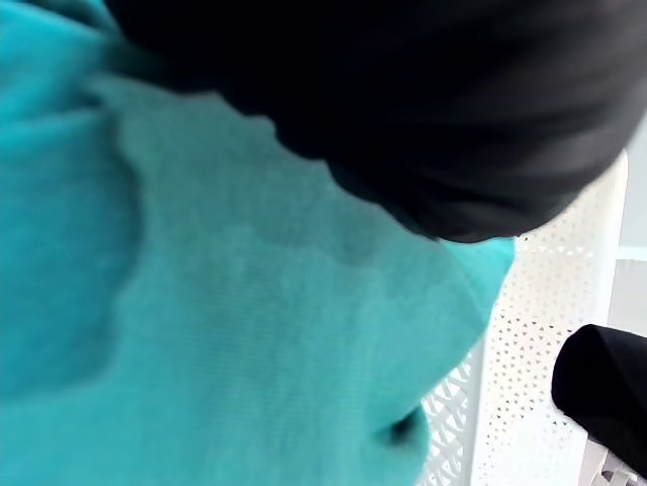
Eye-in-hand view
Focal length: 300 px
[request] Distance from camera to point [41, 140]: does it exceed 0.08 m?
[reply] no
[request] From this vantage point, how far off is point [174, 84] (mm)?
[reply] 64
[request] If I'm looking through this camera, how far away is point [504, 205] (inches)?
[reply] 2.6
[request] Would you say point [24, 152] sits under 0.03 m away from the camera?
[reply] no
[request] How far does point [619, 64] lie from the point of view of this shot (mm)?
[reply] 45
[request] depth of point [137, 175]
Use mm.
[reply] 58
